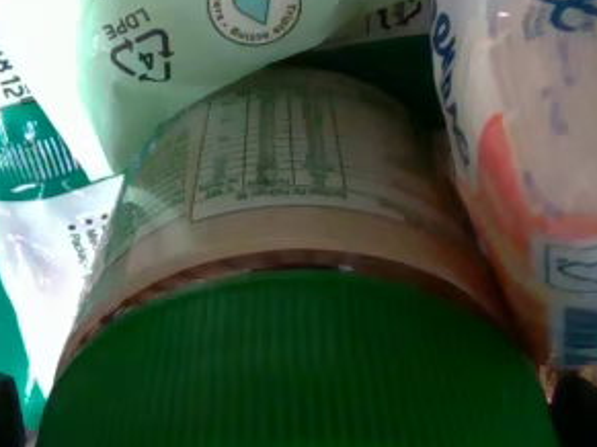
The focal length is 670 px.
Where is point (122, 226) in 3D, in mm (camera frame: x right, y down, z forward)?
(-25, 0, 93)

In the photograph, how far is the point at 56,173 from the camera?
0.425 feet

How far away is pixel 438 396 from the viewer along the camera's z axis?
65 millimetres

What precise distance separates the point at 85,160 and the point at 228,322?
59mm

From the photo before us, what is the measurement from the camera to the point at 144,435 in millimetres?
63

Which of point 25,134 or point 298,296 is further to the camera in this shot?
point 25,134

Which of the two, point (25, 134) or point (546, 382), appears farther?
point (25, 134)

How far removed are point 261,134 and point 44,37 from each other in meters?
0.04

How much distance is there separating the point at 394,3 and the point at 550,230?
50 millimetres

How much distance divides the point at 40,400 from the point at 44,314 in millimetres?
27

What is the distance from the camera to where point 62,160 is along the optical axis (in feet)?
0.42

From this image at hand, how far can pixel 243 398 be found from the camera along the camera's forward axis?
0.204 ft

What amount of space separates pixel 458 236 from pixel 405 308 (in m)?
0.02

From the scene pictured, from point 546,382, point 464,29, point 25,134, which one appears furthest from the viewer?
point 25,134

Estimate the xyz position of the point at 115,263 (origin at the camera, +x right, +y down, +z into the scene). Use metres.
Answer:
(-0.024, 0.005, 0.086)

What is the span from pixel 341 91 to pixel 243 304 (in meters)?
0.04

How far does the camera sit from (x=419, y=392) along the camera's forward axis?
6.4 cm

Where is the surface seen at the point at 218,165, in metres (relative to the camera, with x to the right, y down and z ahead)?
(-0.011, -0.008, 0.088)

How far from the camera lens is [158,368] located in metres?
0.07

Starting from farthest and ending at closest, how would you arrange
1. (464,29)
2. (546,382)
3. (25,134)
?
1. (25,134)
2. (546,382)
3. (464,29)

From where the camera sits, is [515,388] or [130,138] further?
[130,138]

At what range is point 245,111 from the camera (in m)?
0.10

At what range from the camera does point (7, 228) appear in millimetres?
137
